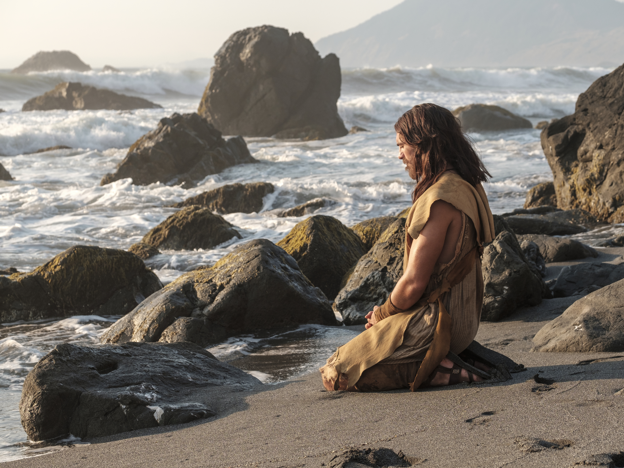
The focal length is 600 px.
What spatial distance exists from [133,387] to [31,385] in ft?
1.75

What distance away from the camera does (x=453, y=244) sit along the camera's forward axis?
114 inches

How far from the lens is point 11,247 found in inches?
392

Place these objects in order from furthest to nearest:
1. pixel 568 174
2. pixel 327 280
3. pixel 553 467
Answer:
pixel 568 174, pixel 327 280, pixel 553 467

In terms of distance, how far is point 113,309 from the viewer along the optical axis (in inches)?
267

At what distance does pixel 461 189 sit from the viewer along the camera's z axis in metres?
2.85

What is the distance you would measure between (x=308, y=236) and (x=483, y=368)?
425 cm

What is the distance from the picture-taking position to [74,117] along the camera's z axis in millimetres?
25475

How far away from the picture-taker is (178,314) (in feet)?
17.6

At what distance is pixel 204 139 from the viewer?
1807cm

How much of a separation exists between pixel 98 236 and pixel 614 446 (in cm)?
1013

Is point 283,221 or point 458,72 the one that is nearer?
point 283,221

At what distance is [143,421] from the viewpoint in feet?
10.3

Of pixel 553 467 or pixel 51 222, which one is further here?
pixel 51 222

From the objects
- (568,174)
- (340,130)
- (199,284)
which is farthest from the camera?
(340,130)

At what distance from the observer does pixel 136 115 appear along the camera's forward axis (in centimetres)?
3180

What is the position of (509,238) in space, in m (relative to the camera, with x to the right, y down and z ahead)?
(1.80, 0.04, 5.40)

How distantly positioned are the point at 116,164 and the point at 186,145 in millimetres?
3629

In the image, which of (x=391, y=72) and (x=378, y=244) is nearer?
(x=378, y=244)

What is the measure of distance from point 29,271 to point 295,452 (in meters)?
6.16

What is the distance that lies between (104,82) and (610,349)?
49312mm

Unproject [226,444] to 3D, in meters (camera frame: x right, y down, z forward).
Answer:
(-0.37, 0.90, 2.57)

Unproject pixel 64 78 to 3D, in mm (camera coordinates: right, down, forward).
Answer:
(-20639, -12998, 50400)
